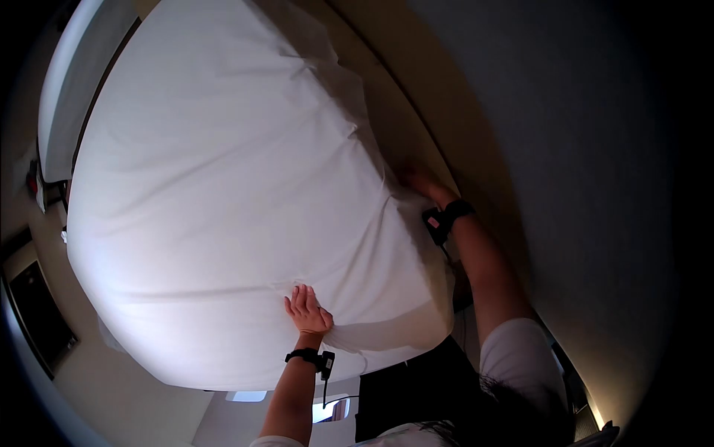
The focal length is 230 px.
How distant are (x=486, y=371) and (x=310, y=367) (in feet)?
1.146

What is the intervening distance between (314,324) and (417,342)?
251 millimetres

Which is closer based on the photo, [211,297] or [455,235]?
[455,235]

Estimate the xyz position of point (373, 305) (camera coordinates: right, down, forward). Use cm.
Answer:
(6.4, 17.5, 44.6)

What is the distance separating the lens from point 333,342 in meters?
0.510

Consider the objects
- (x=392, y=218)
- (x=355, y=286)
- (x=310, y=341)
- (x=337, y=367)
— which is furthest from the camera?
(x=337, y=367)

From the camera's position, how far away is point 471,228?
0.358m

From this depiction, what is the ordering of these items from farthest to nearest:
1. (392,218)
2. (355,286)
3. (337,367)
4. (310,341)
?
(337,367) → (310,341) → (355,286) → (392,218)

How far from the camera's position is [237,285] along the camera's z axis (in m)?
0.462

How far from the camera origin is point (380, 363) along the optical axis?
1.668ft

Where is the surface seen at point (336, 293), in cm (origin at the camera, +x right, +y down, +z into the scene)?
(-1.0, 14.7, 44.4)

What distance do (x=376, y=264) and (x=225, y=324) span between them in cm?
46.6

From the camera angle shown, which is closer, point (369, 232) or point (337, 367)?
point (369, 232)

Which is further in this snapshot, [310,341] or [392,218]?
[310,341]

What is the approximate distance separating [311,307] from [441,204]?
0.347 metres

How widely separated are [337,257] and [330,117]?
0.233m

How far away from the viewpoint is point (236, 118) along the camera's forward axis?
1.070ft

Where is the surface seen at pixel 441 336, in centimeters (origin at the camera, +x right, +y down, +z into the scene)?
(23.8, 27.7, 46.0)

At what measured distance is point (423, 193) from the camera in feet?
1.555

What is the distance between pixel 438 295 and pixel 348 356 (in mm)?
302

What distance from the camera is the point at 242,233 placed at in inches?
15.89

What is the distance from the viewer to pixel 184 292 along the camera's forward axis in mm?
497

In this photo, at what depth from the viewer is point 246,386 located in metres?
0.697
